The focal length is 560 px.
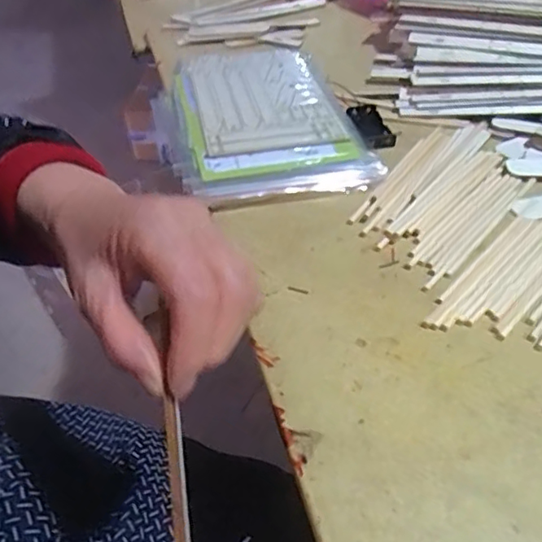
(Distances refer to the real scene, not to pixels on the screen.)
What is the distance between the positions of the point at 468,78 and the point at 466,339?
1.123 ft

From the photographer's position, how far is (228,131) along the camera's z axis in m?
0.52

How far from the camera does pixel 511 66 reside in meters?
0.60

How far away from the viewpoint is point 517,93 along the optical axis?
0.57 metres

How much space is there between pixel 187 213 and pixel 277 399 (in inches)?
5.33

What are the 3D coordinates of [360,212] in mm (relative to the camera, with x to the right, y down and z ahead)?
(73, -47, 458)

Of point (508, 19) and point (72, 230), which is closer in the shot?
point (72, 230)

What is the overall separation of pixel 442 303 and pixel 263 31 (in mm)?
509

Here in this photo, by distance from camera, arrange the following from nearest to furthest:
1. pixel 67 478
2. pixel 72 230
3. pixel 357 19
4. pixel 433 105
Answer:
pixel 72 230 → pixel 67 478 → pixel 433 105 → pixel 357 19

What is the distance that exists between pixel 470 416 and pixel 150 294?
1.06 m

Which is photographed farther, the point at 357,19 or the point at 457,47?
the point at 357,19

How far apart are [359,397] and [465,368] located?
0.234 feet

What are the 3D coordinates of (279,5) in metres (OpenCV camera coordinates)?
(0.013, -0.398, 0.844)

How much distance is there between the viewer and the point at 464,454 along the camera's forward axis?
308mm

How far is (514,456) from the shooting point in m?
0.31

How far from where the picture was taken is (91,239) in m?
0.27

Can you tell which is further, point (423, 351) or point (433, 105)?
point (433, 105)

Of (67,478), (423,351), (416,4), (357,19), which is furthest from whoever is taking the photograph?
(357,19)

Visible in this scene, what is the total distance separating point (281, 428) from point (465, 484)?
0.10 metres

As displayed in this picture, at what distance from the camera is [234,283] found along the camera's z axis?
24.8 cm

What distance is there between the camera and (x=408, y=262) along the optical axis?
1.375 feet

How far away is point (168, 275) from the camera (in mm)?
236

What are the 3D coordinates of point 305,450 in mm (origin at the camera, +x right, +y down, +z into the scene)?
(19, 99, 311)
